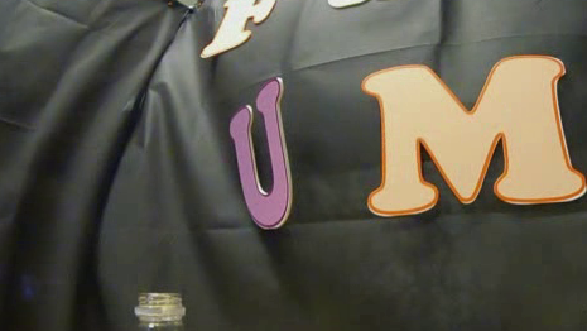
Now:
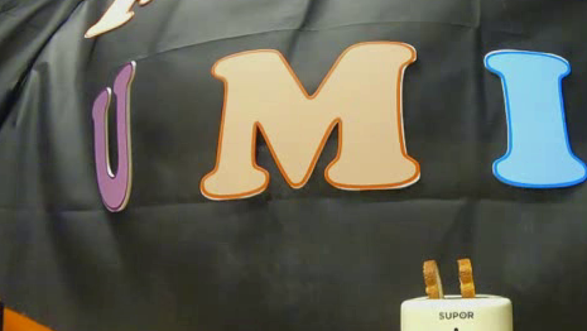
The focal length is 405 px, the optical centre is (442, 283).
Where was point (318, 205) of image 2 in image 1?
[488, 219]
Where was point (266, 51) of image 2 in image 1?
[414, 67]
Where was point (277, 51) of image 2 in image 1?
[425, 66]
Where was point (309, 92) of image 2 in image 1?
[468, 108]
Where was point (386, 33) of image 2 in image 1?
[529, 46]
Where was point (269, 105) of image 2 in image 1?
[429, 121]
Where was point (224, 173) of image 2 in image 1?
[391, 190]
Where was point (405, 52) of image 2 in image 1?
[554, 65]
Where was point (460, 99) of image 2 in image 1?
out of view
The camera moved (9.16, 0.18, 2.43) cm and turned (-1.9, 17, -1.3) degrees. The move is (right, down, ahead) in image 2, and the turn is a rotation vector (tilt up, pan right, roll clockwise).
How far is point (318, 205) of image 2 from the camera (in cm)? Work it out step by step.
Same point in image 1: (488, 219)
Lens distortion: too large to triangulate
Depth ~ 65.4 cm
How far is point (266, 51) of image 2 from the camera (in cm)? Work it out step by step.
Same point in image 1: (414, 67)
Lens distortion: too large to triangulate
Depth ~ 60.4 cm
